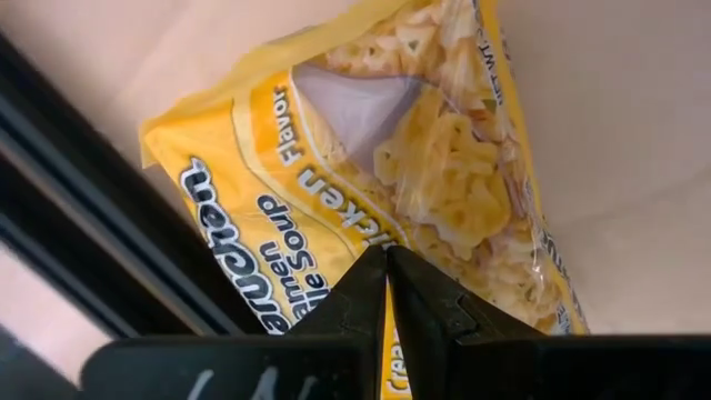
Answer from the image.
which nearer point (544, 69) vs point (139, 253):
Point (544, 69).
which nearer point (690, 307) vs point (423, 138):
Point (423, 138).
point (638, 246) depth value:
11.6 centimeters.
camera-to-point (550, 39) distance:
9.8 centimeters.
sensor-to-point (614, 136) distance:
10.4 centimeters.
